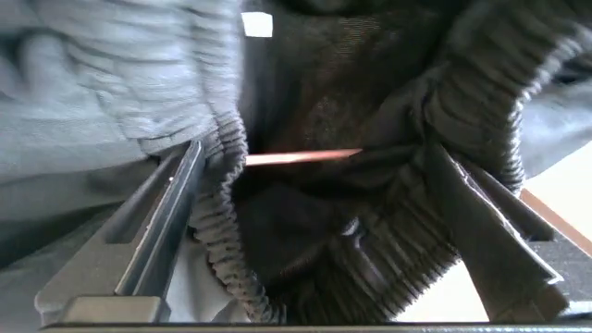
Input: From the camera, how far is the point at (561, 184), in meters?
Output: 1.158
